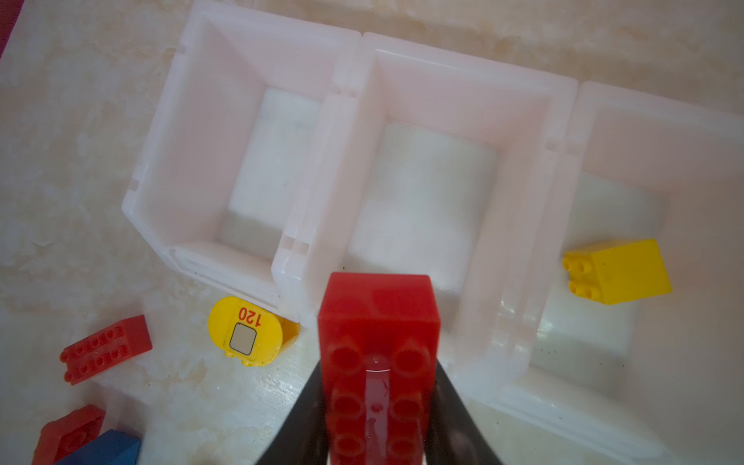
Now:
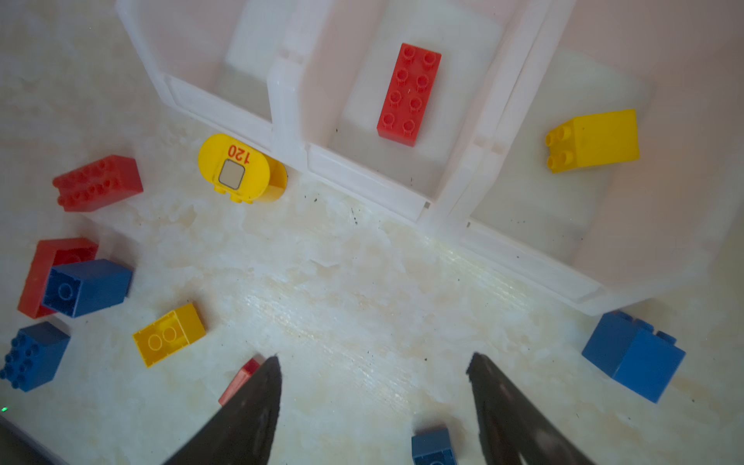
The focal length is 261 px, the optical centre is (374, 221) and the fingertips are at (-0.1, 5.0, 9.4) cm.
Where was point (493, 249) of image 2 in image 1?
[534, 410]
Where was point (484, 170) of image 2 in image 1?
[515, 355]
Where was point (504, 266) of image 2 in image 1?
[546, 422]
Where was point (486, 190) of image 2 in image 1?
[520, 374]
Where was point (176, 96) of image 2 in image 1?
[181, 263]
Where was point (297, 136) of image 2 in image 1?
[305, 309]
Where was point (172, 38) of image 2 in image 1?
[177, 214]
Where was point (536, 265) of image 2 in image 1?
[585, 427]
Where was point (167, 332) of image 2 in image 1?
out of view
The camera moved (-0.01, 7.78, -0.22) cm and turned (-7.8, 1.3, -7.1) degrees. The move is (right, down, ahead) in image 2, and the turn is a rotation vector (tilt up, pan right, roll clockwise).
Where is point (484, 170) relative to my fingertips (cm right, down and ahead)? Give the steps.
In image 1: (515, 355)
Lens distortion: small
Corrected for the turn = (515, 355) rotated by (7.8, -1.3, 7.1) degrees = (485, 326)
Shift in y = 326 − 170 = 156 px
Pixels from centre = 326 − 221 = 105 px
Depth = (focal length × move down − pixels from centre × move ahead) ÷ shift = (261 × 7.78 − 105 × (-0.22)) ÷ 156 = (2030.58 − (-23.1)) ÷ 156 = 2053.68 ÷ 156 = 13.2 cm
Right of the camera ≈ 5.5 cm
Down from the camera ≈ -2.4 cm
From the fingertips = (right, down, depth) − fingertips = (5.5, -2.4, 13.2) − (-0.1, 5.0, 9.4) = (5.6, -7.4, 3.8) cm
Between the fingers? no
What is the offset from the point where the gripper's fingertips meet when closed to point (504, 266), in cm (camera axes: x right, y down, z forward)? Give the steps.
In image 1: (546, 422)
Lens distortion: small
Corrected for the turn = (546, 422) rotated by (7.8, -1.3, 7.1) degrees = (501, 385)
Shift in y = 385 − 266 = 119 px
Pixels from centre = 385 − 221 = 164 px
Depth = (focal length × move down − pixels from centre × move ahead) ÷ shift = (261 × 7.78 − 164 × (-0.22)) ÷ 119 = (2030.58 − (-36.08)) ÷ 119 = 2066.66 ÷ 119 = 17.4 cm
Right of the camera ≈ 8.6 cm
Down from the camera ≈ 2.8 cm
From the fingertips = (right, down, depth) − fingertips = (8.6, 2.8, 17.4) − (-0.1, 5.0, 9.4) = (8.7, -2.2, 8.0) cm
Between the fingers? no
